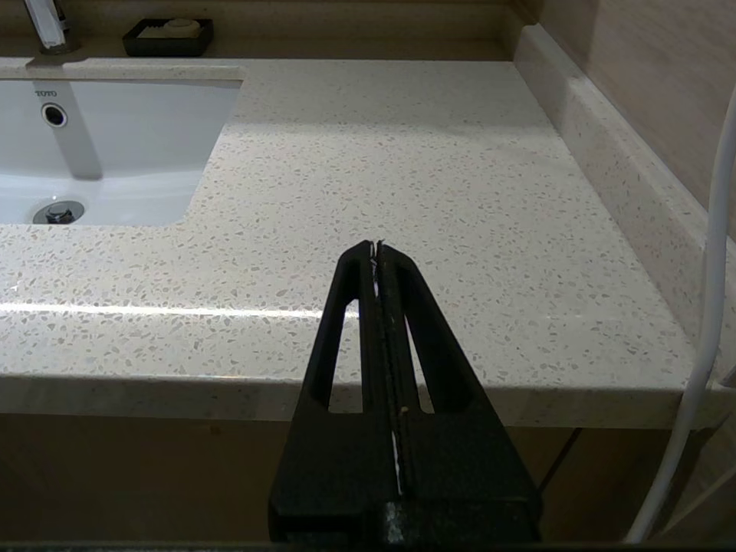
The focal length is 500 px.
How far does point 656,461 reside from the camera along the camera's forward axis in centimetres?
31.1

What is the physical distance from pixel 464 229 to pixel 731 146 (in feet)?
0.486

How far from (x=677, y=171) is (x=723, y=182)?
7.4 cm

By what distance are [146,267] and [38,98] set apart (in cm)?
41.9

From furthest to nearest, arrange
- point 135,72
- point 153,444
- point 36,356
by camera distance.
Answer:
1. point 135,72
2. point 153,444
3. point 36,356

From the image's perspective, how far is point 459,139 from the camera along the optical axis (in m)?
0.431

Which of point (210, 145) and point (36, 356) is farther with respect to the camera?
point (210, 145)

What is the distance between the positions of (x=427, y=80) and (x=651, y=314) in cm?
34.3

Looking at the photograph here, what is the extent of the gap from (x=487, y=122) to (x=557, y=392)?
0.924 ft

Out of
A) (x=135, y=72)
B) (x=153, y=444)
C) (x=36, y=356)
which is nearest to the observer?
(x=36, y=356)

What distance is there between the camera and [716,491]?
27.8cm

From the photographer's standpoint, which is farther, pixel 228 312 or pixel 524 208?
pixel 524 208

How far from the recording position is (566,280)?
1.012ft

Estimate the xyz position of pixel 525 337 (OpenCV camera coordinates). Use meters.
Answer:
(0.086, 0.034, 0.276)

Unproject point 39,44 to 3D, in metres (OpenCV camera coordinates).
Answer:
(-0.415, -0.293, 0.596)

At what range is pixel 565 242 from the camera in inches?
13.12

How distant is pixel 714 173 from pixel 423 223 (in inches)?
6.40

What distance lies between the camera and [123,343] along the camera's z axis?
260 mm

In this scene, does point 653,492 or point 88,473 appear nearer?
point 653,492

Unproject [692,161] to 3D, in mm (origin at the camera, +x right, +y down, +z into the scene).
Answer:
(193, -68, 304)

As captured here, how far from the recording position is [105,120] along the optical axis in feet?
1.910

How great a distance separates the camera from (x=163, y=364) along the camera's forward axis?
0.252 m

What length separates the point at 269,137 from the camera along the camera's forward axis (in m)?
0.435
